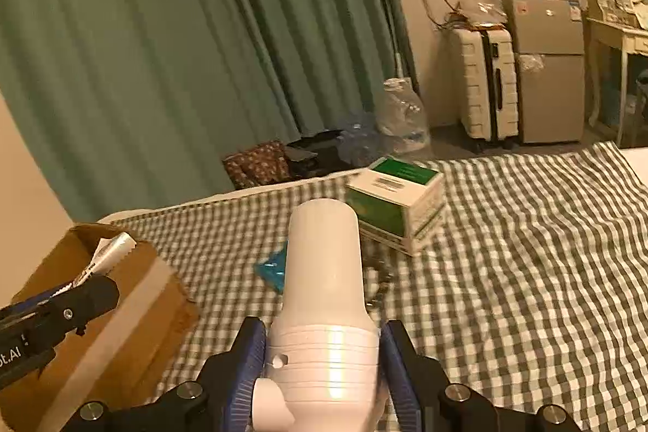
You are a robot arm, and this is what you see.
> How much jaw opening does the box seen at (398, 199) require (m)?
approx. 0.117m
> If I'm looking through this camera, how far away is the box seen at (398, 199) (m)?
approx. 0.351m
